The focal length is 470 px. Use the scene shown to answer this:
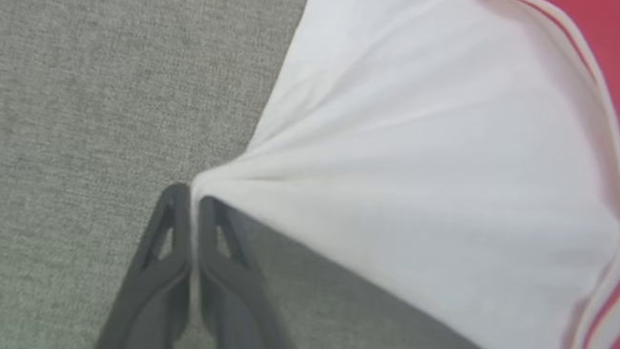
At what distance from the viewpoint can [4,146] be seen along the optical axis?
122mm

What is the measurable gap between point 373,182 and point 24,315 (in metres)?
0.10

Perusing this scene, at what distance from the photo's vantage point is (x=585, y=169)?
0.550 ft

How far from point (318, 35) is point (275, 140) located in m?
0.05

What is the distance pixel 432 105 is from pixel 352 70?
2.9 cm

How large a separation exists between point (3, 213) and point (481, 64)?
166 mm

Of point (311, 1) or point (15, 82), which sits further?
point (311, 1)

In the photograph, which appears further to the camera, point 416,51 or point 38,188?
point 416,51

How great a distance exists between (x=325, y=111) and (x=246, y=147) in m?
0.03

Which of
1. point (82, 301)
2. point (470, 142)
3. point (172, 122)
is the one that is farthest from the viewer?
point (470, 142)

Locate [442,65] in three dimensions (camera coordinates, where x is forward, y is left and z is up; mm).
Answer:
(174, -45, 38)

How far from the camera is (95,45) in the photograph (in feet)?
0.46

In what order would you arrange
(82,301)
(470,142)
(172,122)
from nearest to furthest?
(82,301) < (172,122) < (470,142)

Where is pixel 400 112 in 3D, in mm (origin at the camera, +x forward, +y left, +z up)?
(160, -29, 20)

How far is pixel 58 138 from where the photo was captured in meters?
0.13

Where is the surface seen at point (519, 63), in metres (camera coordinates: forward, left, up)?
(0.183, -0.074, 0.040)

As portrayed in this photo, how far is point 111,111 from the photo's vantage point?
135 mm

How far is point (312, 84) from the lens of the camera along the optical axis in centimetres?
15.8

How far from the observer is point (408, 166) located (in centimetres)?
15.0

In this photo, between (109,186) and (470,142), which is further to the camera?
(470,142)

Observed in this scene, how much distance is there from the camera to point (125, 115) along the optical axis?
13.6 centimetres

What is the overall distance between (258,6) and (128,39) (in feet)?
0.16

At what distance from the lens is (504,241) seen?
15.1cm
